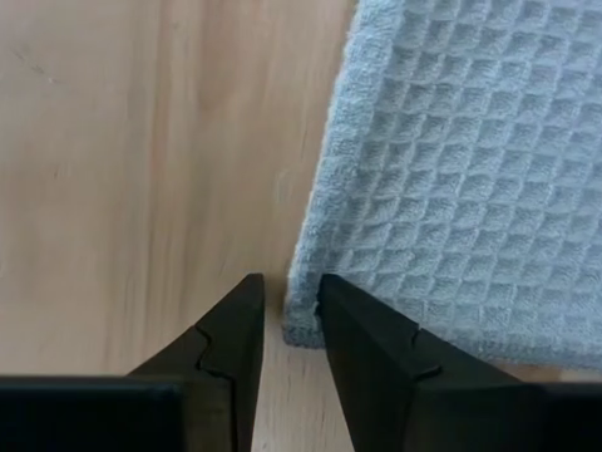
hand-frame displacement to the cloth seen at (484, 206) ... 5cm to the right, 3cm up and 0cm forward
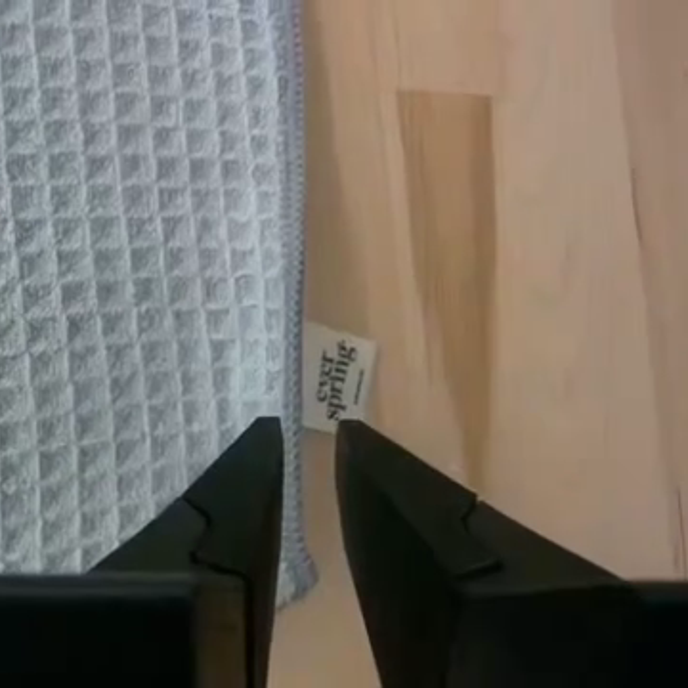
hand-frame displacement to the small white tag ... 1cm to the right, 0cm up and 4cm forward
